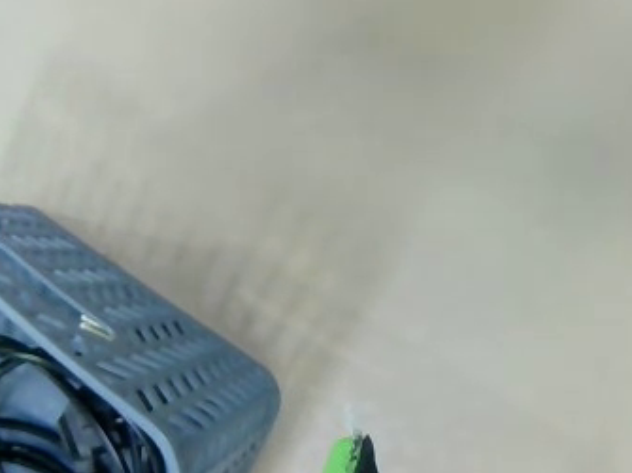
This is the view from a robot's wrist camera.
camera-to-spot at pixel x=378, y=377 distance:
32.6 cm
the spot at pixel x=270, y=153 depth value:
34.1 cm
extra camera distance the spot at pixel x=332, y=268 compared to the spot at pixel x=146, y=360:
5.7 cm
